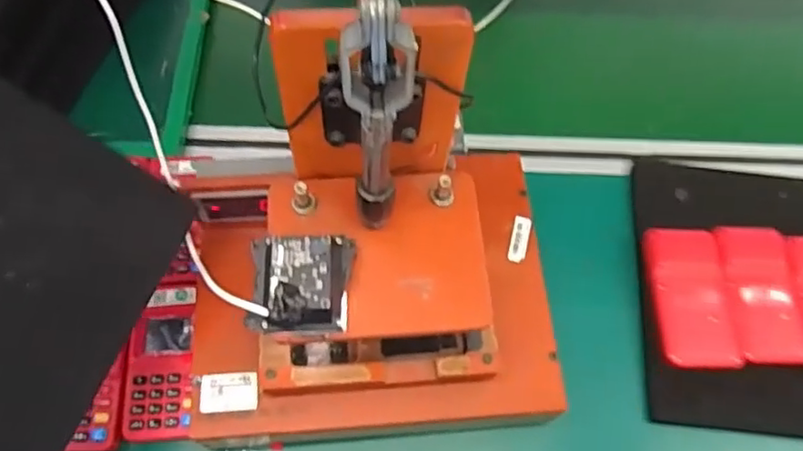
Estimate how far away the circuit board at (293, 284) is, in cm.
37.1
